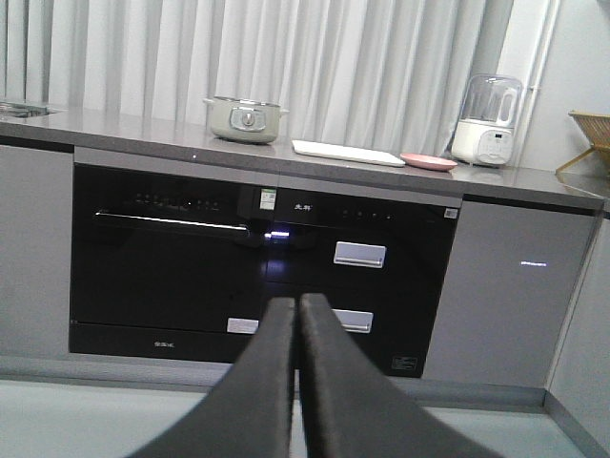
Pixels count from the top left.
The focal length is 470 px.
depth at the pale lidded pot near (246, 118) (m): 1.55
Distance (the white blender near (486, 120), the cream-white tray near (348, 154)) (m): 0.65
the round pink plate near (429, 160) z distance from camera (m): 1.70
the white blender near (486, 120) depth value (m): 1.92
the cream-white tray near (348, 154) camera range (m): 1.68
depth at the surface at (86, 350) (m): 1.52
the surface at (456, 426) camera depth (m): 1.61
